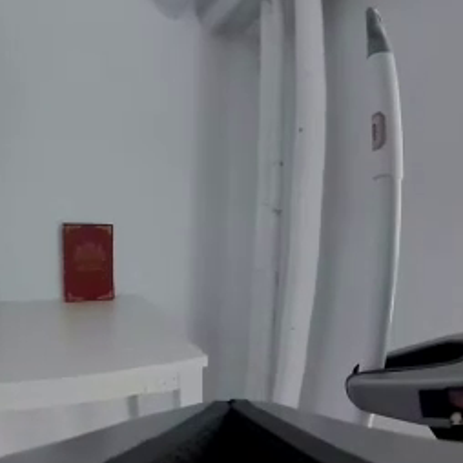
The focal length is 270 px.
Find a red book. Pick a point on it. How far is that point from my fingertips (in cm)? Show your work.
Where the fingertips would meet: pixel (243, 386), depth ≈ 11.0 cm
Red book: pixel (88, 263), depth ≈ 91.2 cm
Forward = object depth − fingertip depth = 91.2 − 11.0 = 80.2 cm
Right of the fingertips ≈ -48.6 cm
Down from the fingertips ≈ -4.2 cm
Distance = √(forward² + right² + down²) = √(80.2² + (-48.6)² + (-4.2)²) = 93.9 cm
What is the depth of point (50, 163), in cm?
84.3
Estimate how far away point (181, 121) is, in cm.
106.3
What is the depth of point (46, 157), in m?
0.83
